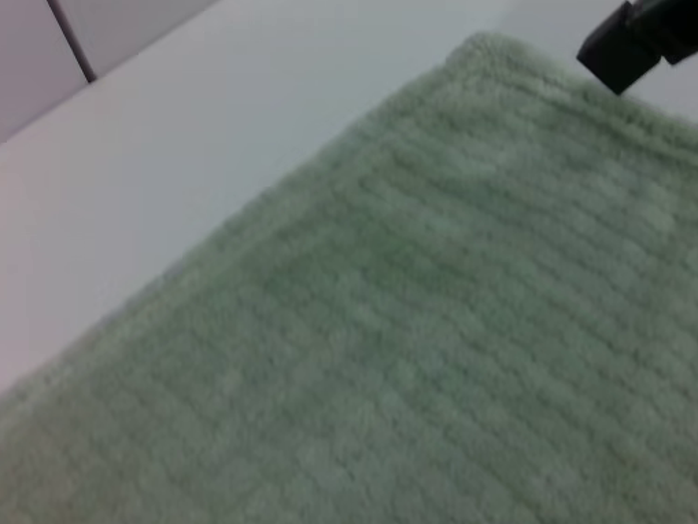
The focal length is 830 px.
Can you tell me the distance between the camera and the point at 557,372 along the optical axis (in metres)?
0.24

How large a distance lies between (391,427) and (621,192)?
4.49 inches

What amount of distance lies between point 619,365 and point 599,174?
0.249ft

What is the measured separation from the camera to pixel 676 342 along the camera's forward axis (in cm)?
24.4

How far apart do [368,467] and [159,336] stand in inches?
3.36

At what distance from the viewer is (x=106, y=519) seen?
238 mm

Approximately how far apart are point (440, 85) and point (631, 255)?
4.22 inches

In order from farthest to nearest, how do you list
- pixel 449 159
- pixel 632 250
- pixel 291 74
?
pixel 291 74 → pixel 449 159 → pixel 632 250

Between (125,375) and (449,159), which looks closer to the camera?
(125,375)

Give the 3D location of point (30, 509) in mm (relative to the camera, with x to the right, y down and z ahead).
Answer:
(-92, 72, 244)

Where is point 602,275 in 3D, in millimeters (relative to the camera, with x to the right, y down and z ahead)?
(80, 4, 263)

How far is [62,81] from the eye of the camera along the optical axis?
1.201 ft

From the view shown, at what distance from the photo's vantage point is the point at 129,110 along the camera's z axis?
35.6cm

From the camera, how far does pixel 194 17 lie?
393 mm

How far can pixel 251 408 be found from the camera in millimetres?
253

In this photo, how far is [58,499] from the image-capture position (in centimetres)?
24.5

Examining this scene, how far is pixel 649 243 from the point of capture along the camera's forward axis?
0.27 m

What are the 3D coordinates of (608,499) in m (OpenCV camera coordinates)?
(0.067, 0.062, 0.220)

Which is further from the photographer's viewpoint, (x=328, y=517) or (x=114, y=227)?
(x=114, y=227)

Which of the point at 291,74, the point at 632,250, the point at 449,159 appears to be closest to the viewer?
the point at 632,250

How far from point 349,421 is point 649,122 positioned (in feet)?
0.50

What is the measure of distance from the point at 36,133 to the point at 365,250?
16.4 centimetres

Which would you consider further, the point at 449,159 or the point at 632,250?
the point at 449,159
